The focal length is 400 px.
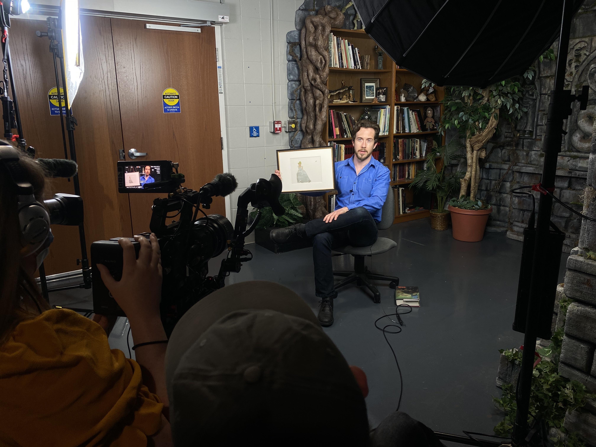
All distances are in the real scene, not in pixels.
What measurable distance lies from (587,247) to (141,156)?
3350 mm

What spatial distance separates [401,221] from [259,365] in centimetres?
509

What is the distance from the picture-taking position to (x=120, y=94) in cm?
354

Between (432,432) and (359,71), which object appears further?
(359,71)

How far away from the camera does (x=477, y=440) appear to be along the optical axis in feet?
4.38

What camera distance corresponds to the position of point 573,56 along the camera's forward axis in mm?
3826

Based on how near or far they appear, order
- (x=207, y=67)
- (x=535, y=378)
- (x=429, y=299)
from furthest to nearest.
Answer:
(x=207, y=67) → (x=429, y=299) → (x=535, y=378)

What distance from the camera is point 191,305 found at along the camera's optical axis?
3.54ft

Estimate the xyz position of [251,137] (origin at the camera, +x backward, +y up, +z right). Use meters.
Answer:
(-4.25, 0.91, -0.48)

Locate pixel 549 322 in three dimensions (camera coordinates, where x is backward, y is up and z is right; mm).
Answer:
(-1178, -287, 734)

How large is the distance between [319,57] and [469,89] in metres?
1.68

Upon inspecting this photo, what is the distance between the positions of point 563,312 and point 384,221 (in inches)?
57.8

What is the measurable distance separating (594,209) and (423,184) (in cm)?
390

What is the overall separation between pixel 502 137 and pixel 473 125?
1.89 feet

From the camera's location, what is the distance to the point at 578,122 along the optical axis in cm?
388

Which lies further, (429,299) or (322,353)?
(429,299)

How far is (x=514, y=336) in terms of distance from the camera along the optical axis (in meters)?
2.43

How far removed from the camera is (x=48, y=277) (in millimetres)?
3410

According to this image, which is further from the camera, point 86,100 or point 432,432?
point 86,100

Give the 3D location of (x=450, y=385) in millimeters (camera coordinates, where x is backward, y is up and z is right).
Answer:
(-1992, -798, 755)

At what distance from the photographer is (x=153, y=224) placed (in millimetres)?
1021

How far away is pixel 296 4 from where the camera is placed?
13.8ft

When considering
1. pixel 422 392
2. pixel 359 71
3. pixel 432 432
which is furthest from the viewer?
pixel 359 71
